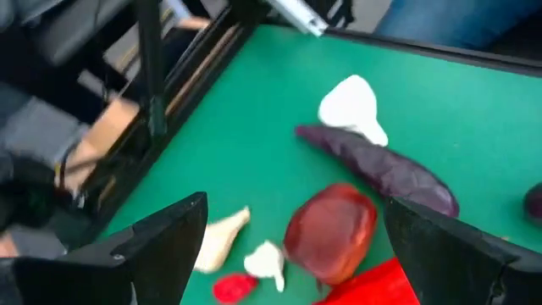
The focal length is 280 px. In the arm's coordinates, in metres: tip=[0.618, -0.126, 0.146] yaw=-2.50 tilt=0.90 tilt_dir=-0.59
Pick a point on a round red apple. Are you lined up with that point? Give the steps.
Round red apple: pixel (331, 235)
Going straight down, the gripper lands at: (344, 244)
Offset right in the picture ≈ -0.007 m
Offset up in the picture ≈ 0.006 m
Picture right, in the arm's axes = (cos(yaw), sin(yaw)) = (cos(-2.50), sin(-2.50)) = (-0.801, -0.598)
Picture up, in the arm's axes = (-sin(yaw), cos(yaw)) = (0.598, -0.801)
Move = offset right × picture right + offset up × picture up = -0.007 × (-0.801, -0.598) + 0.006 × (0.598, -0.801) = (0.009, -0.001) m
New position = tip + move = (0.618, -0.126) + (0.009, -0.001) = (0.627, -0.127) m
Length of the move = √(0.009² + (-0.001)²) = 0.009 m
Lined up (within 0.02 m)? 0.009 < 0.02, so yes
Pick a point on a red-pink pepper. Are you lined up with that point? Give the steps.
Red-pink pepper: pixel (382, 286)
Going straight down, the gripper lands at: (344, 244)
Offset right in the picture ≈ 0.020 m
Offset up in the picture ≈ -0.026 m
Picture right, in the arm's axes = (cos(yaw), sin(yaw)) = (cos(-2.50), sin(-2.50)) = (-0.801, -0.598)
Picture up, in the arm's axes = (-sin(yaw), cos(yaw)) = (0.598, -0.801)
Move = offset right × picture right + offset up × picture up = 0.020 × (-0.801, -0.598) + (-0.026) × (0.598, -0.801) = (-0.032, 0.009) m
New position = tip + move = (0.618, -0.126) + (-0.032, 0.009) = (0.586, -0.117) m
Length of the move = √((-0.032)² + 0.009²) = 0.033 m
Lined up (within 0.02 m)? 0.033 ≥ 0.02, so no
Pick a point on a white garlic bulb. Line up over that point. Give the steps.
White garlic bulb: pixel (353, 108)
Going straight down, the gripper lands at: (344, 244)
Offset right in the picture ≈ 0.021 m
Offset up in the picture ≈ 0.119 m
Picture right, in the arm's axes = (cos(yaw), sin(yaw)) = (cos(-2.50), sin(-2.50)) = (-0.801, -0.598)
Picture up, in the arm's axes = (-sin(yaw), cos(yaw)) = (0.598, -0.801)
Move = offset right × picture right + offset up × picture up = 0.021 × (-0.801, -0.598) + 0.119 × (0.598, -0.801) = (0.054, -0.108) m
New position = tip + move = (0.618, -0.126) + (0.054, -0.108) = (0.672, -0.234) m
Length of the move = √(0.054² + (-0.108)²) = 0.121 m
Lined up before moving (within 0.02 m)? 0.121 ≥ 0.02, so no
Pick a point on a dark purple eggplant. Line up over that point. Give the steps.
Dark purple eggplant: pixel (378, 166)
Going straight down, the gripper lands at: (344, 244)
Offset right in the picture ≈ 0.033 m
Offset up in the picture ≈ 0.063 m
Picture right, in the arm's axes = (cos(yaw), sin(yaw)) = (cos(-2.50), sin(-2.50)) = (-0.801, -0.598)
Picture up, in the arm's axes = (-sin(yaw), cos(yaw)) = (0.598, -0.801)
Move = offset right × picture right + offset up × picture up = 0.033 × (-0.801, -0.598) + 0.063 × (0.598, -0.801) = (0.011, -0.070) m
New position = tip + move = (0.618, -0.126) + (0.011, -0.070) = (0.629, -0.196) m
Length of the move = √(0.011² + (-0.070)²) = 0.071 m
Lined up before moving (within 0.02 m)? 0.071 ≥ 0.02, so no
